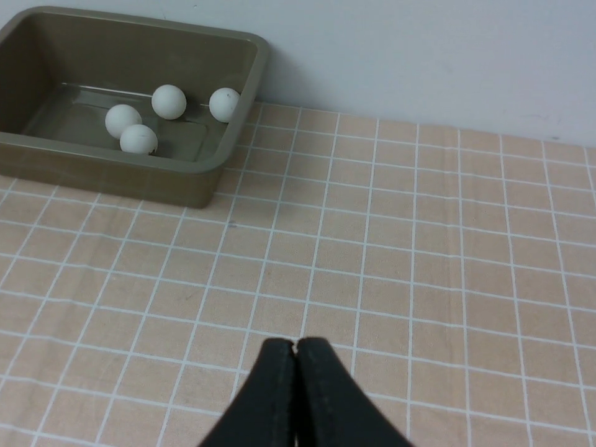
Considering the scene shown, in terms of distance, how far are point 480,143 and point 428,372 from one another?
1.005 ft

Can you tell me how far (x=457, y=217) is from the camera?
594 millimetres

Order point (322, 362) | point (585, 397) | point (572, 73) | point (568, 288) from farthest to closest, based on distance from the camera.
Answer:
point (572, 73) → point (568, 288) → point (585, 397) → point (322, 362)

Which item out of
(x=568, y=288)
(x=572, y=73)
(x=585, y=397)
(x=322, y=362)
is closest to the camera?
(x=322, y=362)

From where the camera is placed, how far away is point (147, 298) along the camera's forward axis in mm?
517

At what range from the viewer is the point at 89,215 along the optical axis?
577 millimetres

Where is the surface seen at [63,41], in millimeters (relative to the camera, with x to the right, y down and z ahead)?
(-279, -217, 667)

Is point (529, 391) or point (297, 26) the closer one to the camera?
point (529, 391)

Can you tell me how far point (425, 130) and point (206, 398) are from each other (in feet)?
1.34

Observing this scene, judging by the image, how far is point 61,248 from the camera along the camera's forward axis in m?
0.55

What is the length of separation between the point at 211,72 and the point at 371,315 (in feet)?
1.13

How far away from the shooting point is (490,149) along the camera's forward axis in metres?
0.66

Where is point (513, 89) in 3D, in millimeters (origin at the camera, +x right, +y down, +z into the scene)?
(237, -148, 635)

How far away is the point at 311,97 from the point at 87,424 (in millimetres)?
443

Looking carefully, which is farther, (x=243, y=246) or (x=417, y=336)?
(x=243, y=246)

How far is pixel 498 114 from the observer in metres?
0.66

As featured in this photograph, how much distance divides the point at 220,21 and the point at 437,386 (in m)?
0.45

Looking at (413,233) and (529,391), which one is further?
(413,233)

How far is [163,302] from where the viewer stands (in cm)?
51.4

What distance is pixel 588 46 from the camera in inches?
22.93

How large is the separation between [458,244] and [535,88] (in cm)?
20.3

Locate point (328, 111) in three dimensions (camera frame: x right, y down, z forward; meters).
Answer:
(0.038, -0.138, 0.697)

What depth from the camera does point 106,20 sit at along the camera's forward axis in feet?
2.10
